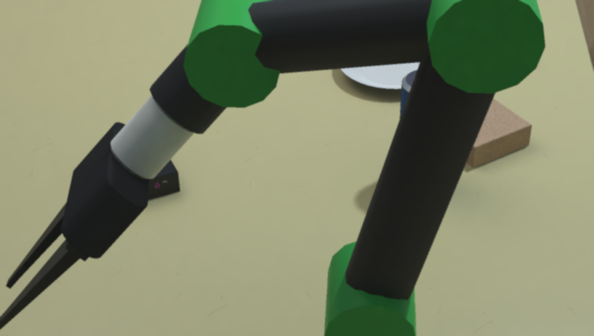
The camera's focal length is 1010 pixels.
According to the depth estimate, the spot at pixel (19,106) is 1.3 meters from the camera.
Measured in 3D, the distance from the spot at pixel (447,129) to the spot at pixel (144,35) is 0.9 meters.
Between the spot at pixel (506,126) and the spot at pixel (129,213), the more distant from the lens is the spot at pixel (506,126).
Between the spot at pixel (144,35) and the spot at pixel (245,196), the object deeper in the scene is the spot at pixel (144,35).
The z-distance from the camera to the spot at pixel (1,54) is 1.4 meters.
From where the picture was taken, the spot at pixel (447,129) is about 0.7 meters away.
